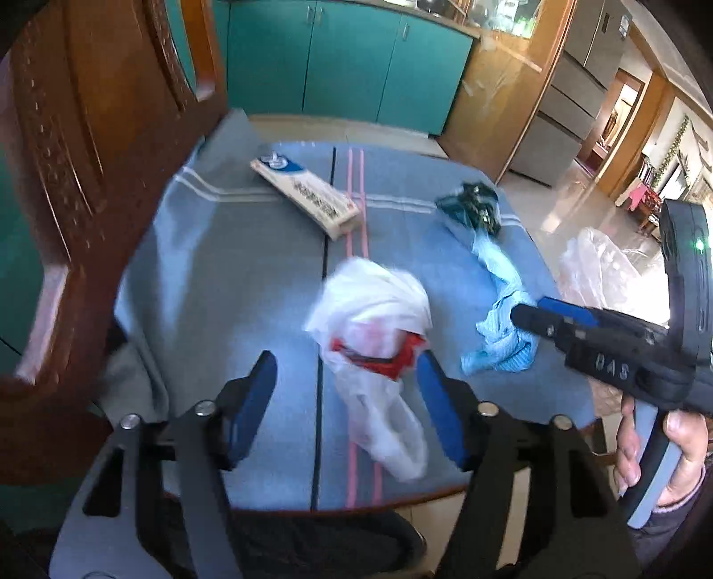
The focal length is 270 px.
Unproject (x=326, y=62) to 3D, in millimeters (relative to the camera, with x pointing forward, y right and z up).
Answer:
(1030, -94, 1127)

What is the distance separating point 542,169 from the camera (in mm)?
1405

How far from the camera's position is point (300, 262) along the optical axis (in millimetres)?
219

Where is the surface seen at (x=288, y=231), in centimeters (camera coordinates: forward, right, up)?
(23.8, -5.1, 5.0)

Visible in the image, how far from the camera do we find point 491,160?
103.5cm

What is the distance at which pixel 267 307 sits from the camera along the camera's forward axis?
0.192 m

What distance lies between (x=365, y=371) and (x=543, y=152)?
1978mm

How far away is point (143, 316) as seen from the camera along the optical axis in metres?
0.167

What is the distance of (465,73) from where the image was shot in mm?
1079

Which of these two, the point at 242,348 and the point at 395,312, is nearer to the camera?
the point at 395,312

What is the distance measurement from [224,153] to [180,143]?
8.9cm

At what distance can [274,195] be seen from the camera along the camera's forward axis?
0.866 feet

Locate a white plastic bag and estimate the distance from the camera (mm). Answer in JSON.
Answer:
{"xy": [374, 312], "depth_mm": 134}

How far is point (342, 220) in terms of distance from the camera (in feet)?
0.746

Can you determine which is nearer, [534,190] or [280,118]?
[280,118]

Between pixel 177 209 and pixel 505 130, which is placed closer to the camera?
pixel 177 209

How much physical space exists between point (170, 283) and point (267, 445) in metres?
0.145

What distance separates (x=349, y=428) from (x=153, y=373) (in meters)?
0.126
